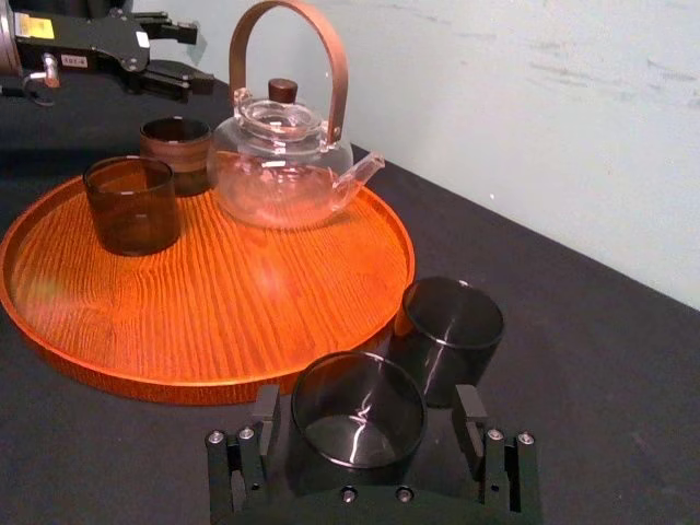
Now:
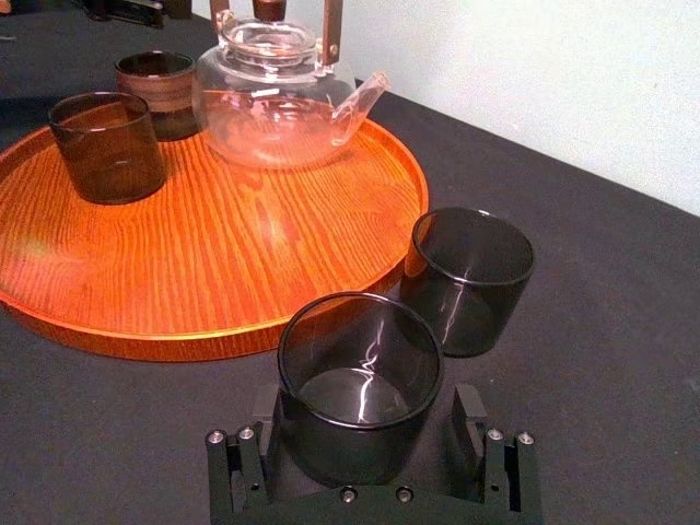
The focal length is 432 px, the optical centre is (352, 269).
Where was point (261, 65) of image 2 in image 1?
[272, 139]
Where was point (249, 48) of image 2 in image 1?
[262, 125]
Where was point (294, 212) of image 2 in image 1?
[296, 270]
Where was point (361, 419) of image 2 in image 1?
[354, 460]
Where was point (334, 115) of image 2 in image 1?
[334, 185]
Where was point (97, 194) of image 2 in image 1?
[119, 245]
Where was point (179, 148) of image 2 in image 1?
[191, 203]
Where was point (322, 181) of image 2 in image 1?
[320, 241]
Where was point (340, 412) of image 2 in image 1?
[337, 454]
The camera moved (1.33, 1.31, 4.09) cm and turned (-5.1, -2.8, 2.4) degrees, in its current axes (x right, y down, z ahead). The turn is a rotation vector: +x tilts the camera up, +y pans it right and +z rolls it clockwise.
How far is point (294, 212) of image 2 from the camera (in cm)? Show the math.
In image 1: (296, 270)
Lens distortion: small
Corrected for the turn = (296, 270) rotated by (5.1, 2.8, -2.4) degrees = (316, 233)
Disparity in x = 316 - 294 = 22 px
Pixels from centre = 316 - 352 = -36 px
Depth = (focal length × move right - pixels from centre × move ahead) / disparity = (432 × 1.33 - (-36) × 4.09) / 22 = (574.56 - (-147.24)) / 22 = 721.8 / 22 = 32.8 cm
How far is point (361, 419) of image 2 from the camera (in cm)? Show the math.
In image 1: (354, 460)
Lens distortion: small
Corrected for the turn = (354, 460) rotated by (5.1, 2.8, -2.4) degrees = (382, 415)
Disparity in x = 382 - 361 = 21 px
Pixels from centre = 382 - 352 = 30 px
Depth = (focal length × move right - pixels from centre × move ahead) / disparity = (432 × 1.33 - 30 × 4.09) / 21 = (574.56 - 122.7) / 21 = 451.86 / 21 = 21.5 cm
